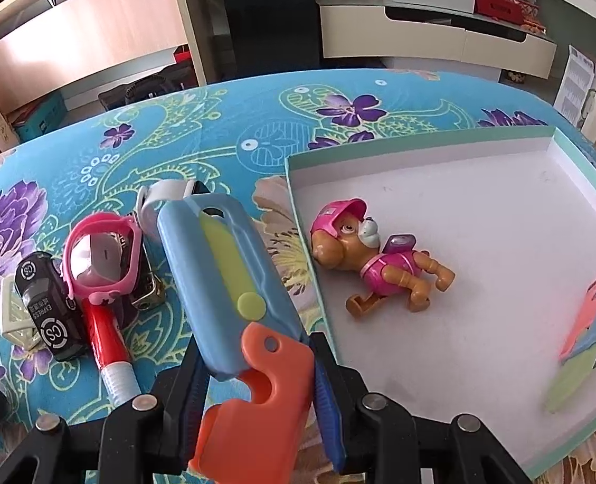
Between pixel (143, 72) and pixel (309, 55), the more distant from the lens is pixel (143, 72).
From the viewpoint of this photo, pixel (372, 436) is 6.9 cm away.
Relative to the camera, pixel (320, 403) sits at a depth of 9.1 cm.
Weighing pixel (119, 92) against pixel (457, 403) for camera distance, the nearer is pixel (457, 403).
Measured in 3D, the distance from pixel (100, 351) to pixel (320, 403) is 13.3 cm.
